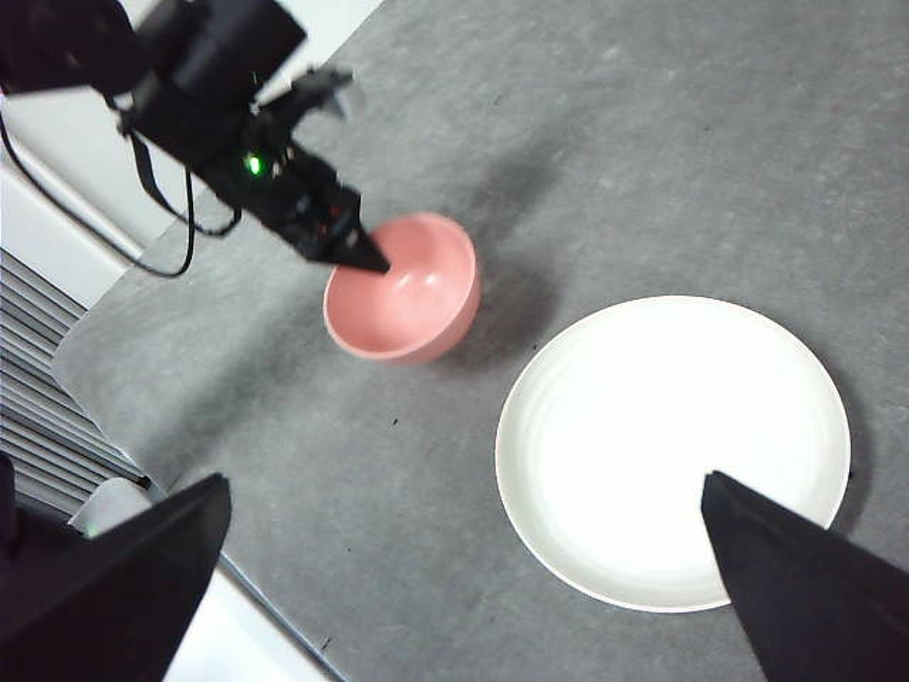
Is the plate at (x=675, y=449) sitting left or right of the fingertips?
Looks like right.
Operator question: is the bowl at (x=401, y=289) to the gripper's left in this view? Write 1 for yes and 0 for no.
1
How deep is the bowl relative to the fingertips, in the gripper's pointing direction in centimetres?
41 cm more.
remaining gripper advance to the plate in centimetres?
24 cm ahead.
